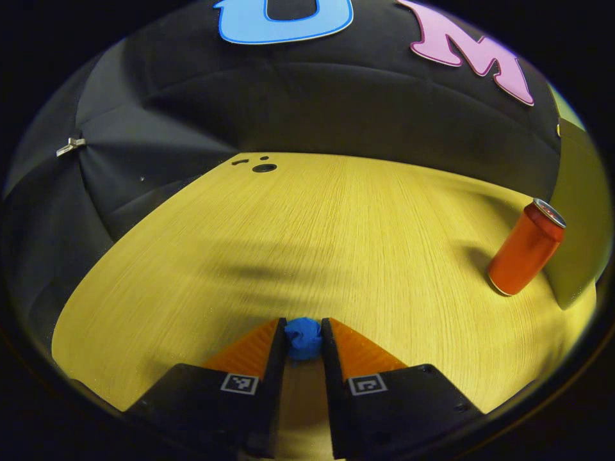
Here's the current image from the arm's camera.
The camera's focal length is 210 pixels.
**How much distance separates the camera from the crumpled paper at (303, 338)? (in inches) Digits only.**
4.4

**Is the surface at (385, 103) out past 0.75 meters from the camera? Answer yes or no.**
no

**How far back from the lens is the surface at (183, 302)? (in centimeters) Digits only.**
15.0

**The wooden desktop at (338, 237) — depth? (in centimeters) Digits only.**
23.0

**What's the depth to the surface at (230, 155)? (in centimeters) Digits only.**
52.4

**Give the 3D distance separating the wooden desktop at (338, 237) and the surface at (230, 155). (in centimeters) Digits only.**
46.4

